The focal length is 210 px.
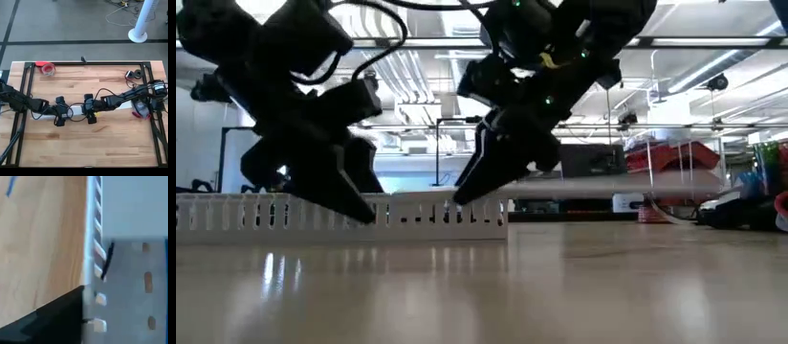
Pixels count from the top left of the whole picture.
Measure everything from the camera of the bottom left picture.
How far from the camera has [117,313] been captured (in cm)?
14.7

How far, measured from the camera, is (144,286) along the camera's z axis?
5.83 inches

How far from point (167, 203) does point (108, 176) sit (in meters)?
0.04

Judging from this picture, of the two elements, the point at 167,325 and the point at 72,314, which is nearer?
the point at 72,314

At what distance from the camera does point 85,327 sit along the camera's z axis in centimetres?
9.6

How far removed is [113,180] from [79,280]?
8.5 cm

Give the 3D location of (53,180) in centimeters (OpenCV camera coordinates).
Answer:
(-2.9, -7.8, 21.5)

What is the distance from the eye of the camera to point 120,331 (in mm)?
142

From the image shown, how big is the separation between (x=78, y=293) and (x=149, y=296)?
69 mm

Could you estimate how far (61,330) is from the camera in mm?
77

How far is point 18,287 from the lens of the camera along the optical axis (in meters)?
0.19

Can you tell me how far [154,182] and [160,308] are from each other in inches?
3.35

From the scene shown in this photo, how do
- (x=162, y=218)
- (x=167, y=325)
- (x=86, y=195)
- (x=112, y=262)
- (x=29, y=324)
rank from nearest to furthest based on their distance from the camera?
1. (x=29, y=324)
2. (x=162, y=218)
3. (x=167, y=325)
4. (x=112, y=262)
5. (x=86, y=195)

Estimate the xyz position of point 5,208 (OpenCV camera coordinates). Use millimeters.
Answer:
(-73, -50, 223)

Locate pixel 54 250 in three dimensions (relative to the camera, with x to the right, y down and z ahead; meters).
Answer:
(-0.024, -0.008, 0.188)

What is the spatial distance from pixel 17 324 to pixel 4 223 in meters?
0.16

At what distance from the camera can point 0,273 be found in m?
0.20

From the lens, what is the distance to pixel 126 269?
0.15m

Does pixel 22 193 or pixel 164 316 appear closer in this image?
pixel 164 316

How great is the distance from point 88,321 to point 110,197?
0.06 metres

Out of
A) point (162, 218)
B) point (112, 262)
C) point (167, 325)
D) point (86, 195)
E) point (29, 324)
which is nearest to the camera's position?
point (29, 324)

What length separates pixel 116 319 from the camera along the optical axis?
0.478ft

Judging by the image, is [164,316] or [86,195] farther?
[86,195]
